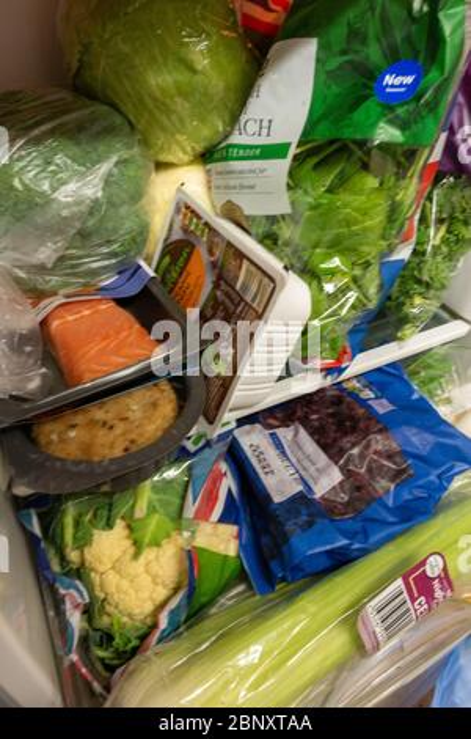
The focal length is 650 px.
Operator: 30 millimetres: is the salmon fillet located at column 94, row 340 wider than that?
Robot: Yes.
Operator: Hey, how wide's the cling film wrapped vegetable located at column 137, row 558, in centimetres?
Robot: About 19.6 centimetres.
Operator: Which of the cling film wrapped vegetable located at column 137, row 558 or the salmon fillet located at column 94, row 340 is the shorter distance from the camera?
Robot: The salmon fillet.
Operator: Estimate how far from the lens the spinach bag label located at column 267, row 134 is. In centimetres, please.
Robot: About 52.7 centimetres.
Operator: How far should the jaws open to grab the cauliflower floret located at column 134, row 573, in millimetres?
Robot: About 90 millimetres.
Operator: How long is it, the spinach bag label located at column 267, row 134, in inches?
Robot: About 5.7 inches.
